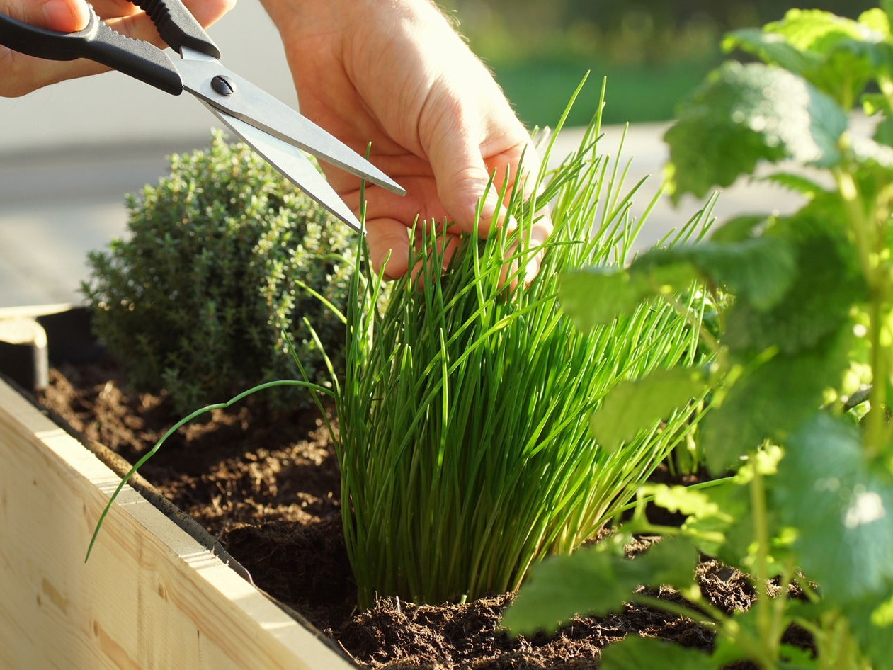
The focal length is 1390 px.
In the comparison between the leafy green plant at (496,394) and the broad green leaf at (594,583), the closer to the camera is the broad green leaf.
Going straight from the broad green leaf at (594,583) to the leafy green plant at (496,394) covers 0.220 m.
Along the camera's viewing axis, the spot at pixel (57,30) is 0.768 m out.
